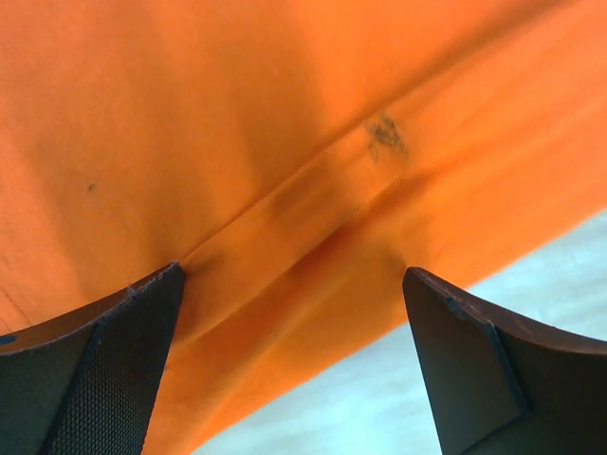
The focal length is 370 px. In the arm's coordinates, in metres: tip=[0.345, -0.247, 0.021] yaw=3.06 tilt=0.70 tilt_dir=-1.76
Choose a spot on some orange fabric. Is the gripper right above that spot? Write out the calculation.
Orange fabric: pixel (300, 151)
Spot straight below the gripper: (295, 273)
Error right in the picture ≈ 0.002 m
Error up in the picture ≈ 0.049 m
Picture right, in the arm's axes = (cos(yaw), sin(yaw)) = (cos(3.06), sin(3.06)) = (-0.997, 0.082)
Picture up, in the arm's axes = (-sin(yaw), cos(yaw)) = (-0.082, -0.997)
Move = error right · picture right + error up · picture up = 0.002 · (-0.997, 0.082) + 0.049 · (-0.082, -0.997) = (-0.006, -0.049) m
Goal = tip + move = (0.345, -0.247) + (-0.006, -0.049) = (0.339, -0.296) m
Length of the move = √((-0.006)² + (-0.049)²) = 0.049 m
Lined up (within 0.02 m)? 0.049 ≥ 0.02, so no
